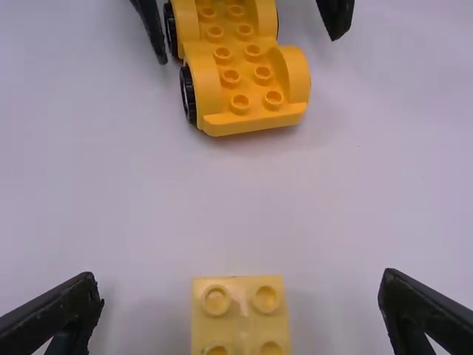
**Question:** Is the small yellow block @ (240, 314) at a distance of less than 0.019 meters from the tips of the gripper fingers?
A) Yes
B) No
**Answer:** A

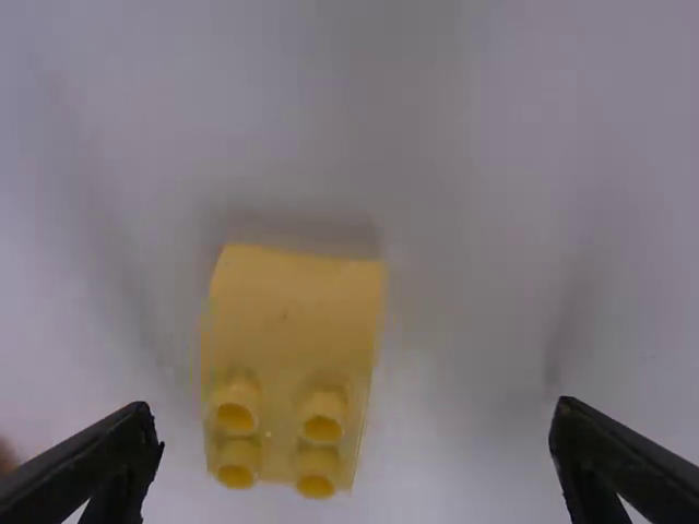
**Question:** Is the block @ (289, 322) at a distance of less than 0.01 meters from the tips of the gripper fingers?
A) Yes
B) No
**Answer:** B

